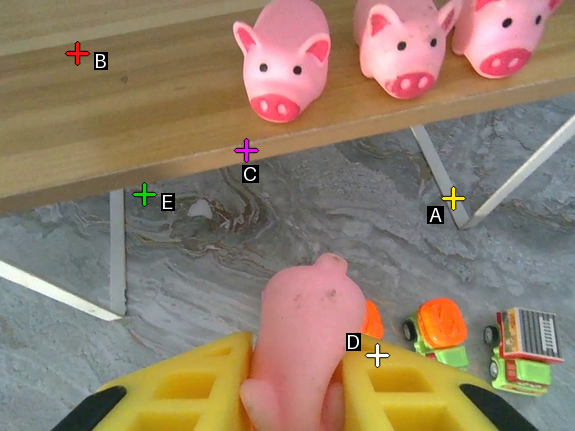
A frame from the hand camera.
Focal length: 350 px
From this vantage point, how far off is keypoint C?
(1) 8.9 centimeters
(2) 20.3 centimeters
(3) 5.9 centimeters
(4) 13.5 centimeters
4

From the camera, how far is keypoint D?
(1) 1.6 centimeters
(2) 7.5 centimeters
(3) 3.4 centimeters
2

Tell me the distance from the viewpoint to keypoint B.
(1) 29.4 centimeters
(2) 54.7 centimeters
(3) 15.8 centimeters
3

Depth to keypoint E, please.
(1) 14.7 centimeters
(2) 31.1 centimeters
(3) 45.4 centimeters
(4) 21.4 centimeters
2

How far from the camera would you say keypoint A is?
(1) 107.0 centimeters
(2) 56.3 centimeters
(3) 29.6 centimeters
3

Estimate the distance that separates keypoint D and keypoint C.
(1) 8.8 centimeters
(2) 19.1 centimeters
1

